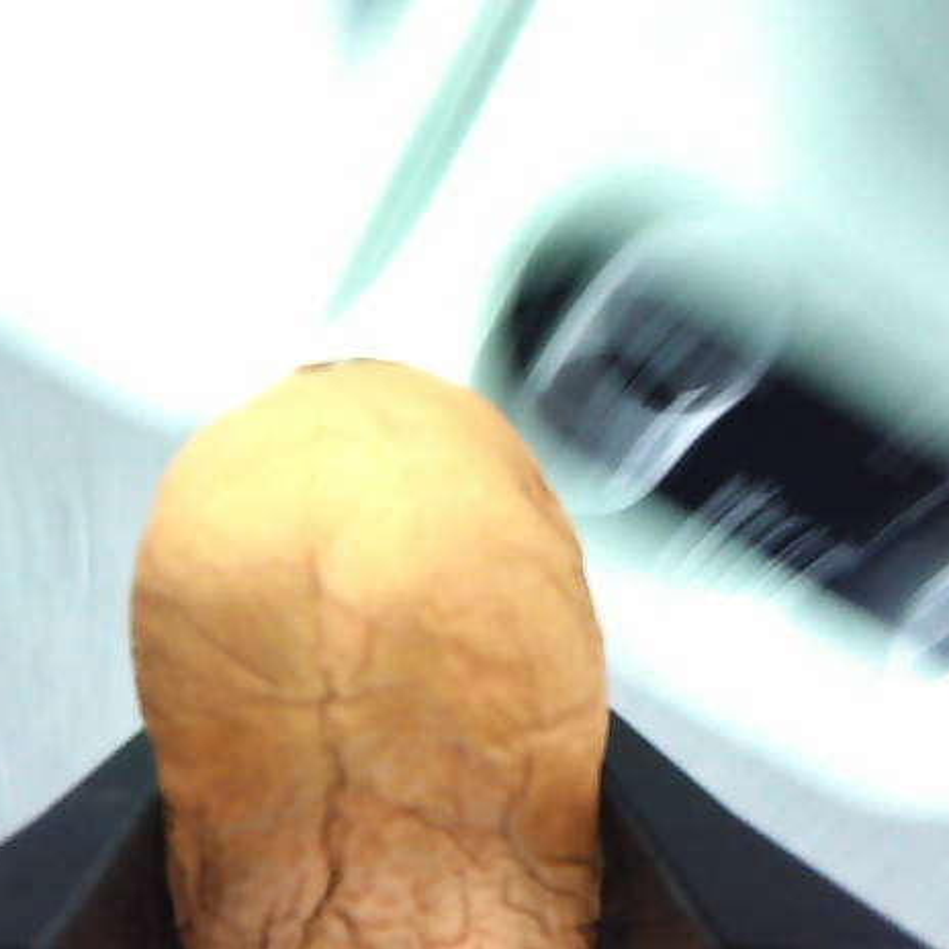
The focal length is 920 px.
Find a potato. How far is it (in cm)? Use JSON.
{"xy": [367, 639], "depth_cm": 7.7}
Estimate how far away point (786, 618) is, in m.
0.188
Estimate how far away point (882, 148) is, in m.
0.162
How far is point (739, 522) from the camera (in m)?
0.184
